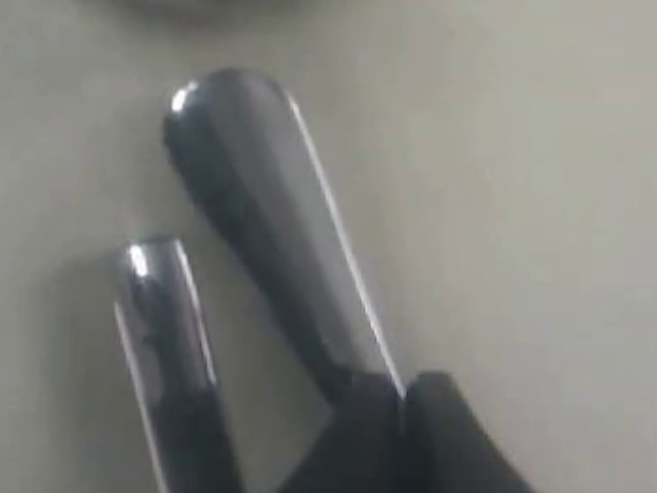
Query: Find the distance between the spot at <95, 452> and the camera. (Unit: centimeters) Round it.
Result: 13 centimeters
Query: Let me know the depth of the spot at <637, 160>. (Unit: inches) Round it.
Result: 6 inches
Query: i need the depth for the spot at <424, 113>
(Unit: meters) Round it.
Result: 0.14 meters
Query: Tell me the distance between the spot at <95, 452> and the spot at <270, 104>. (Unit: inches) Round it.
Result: 2 inches
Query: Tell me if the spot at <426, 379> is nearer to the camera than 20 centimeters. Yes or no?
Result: yes
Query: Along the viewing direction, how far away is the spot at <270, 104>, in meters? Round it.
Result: 0.14 meters
